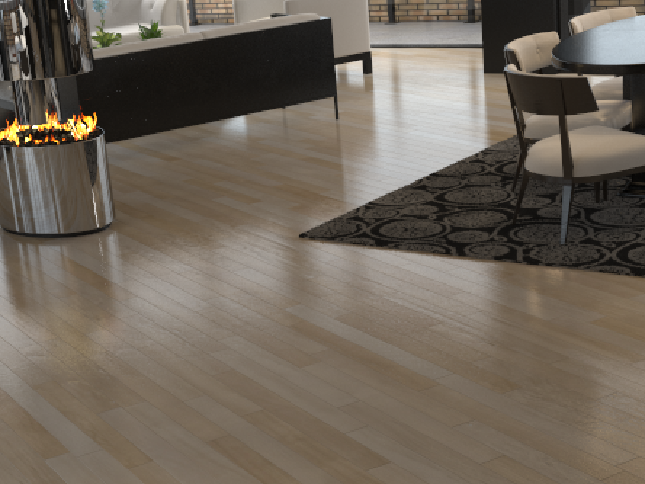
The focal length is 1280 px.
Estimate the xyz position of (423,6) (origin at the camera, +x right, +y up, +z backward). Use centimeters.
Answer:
(96, 227, -1273)

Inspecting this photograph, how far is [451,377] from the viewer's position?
4.75 m

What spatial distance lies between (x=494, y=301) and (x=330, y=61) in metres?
4.40

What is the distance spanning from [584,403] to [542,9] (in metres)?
6.64

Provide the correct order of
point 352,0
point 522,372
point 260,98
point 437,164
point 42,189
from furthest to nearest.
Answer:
point 352,0 → point 260,98 → point 437,164 → point 42,189 → point 522,372

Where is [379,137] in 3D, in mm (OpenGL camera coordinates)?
(386, 713, -8947)

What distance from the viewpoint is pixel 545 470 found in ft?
13.1

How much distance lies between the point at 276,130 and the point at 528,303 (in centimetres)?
438

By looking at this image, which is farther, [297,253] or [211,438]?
[297,253]

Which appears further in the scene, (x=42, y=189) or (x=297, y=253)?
(x=42, y=189)

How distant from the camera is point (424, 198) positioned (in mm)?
7189

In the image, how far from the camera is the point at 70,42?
22.4 feet

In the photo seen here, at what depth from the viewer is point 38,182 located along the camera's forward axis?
7.03 metres

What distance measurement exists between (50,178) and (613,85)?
327 centimetres

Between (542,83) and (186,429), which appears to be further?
(542,83)

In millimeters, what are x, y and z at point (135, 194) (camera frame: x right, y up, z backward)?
(-1168, 300, -7987)

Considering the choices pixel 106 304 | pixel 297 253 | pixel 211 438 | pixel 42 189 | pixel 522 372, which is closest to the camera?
pixel 211 438

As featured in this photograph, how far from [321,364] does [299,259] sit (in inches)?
55.9

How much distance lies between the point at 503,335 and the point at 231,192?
3.03 metres

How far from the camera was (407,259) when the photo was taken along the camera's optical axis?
6.19 meters

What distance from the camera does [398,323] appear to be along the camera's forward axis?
5.35 m

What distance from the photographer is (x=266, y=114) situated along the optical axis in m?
10.2

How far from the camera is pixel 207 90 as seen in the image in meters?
9.07
